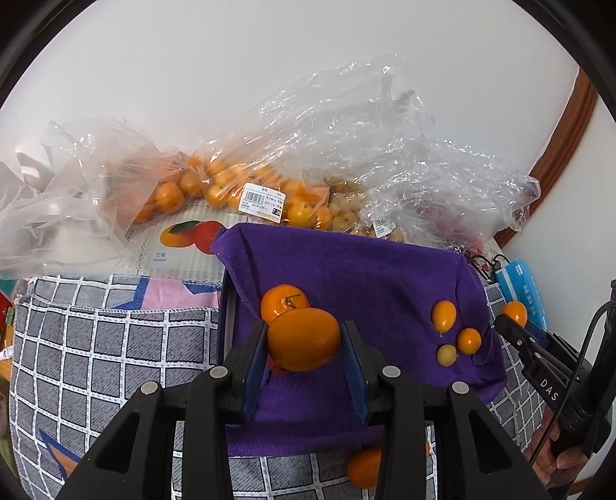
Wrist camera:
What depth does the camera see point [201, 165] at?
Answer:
~276 millimeters
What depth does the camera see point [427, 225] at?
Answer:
~296 millimeters
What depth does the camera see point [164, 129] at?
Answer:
~256 millimeters
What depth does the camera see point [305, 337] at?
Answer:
~103 millimeters
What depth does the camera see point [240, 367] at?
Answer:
~79 millimeters
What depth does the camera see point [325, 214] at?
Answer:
~291 millimeters
